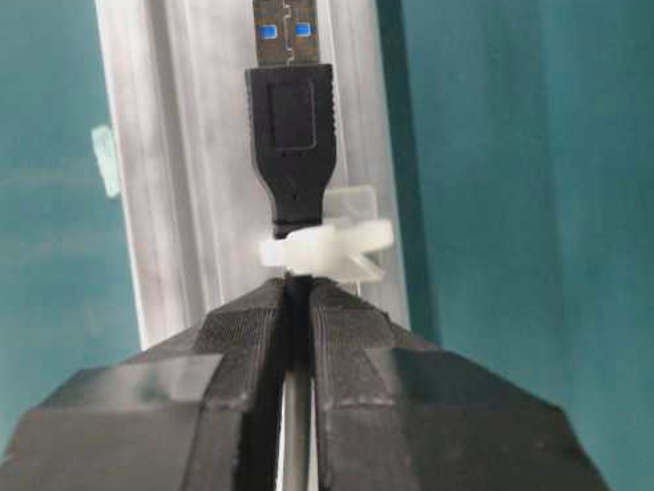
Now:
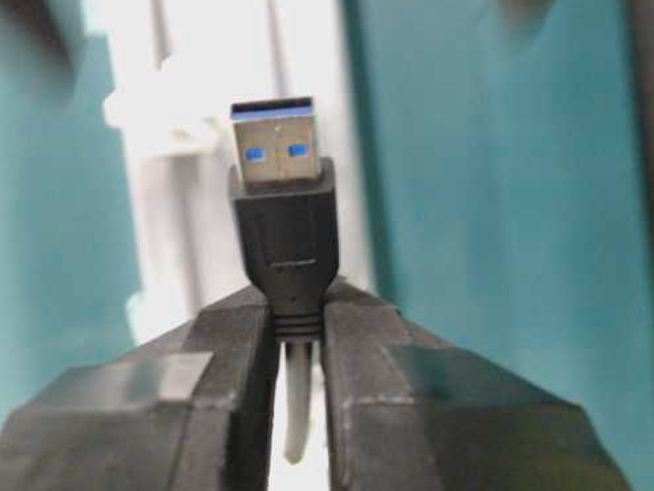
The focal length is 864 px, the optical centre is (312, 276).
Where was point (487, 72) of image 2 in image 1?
out of view
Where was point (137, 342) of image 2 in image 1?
[105, 195]
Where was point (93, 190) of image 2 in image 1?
[51, 13]
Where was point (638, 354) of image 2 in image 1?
out of view
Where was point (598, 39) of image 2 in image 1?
out of view
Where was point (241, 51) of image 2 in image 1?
out of view
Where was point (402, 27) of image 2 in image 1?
out of view
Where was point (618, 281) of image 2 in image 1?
out of view
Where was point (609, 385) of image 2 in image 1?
out of view
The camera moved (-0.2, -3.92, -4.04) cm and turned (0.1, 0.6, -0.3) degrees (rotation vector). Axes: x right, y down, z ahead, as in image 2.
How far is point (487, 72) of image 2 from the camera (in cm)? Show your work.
In image 1: out of view, so can't triangulate
Estimated depth ≈ 25.2 cm
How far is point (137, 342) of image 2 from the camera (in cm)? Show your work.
In image 1: (105, 195)
Lens distortion: small
With the camera's turn undone = (105, 195) rotated by (-0.1, -0.6, 0.3) degrees = (96, 195)
Parallax in y = 195 − 342 = -147 px
Pixels from centre = 195 − 276 = -81 px
Depth = (focal length × move down − pixels from centre × move ahead) ÷ parallax = (864 × (-3.92) − (-81) × (-4.04)) ÷ (-147) = (-3386.88 − 327.24) ÷ (-147) = -3714.12 ÷ (-147) = 25.3 cm
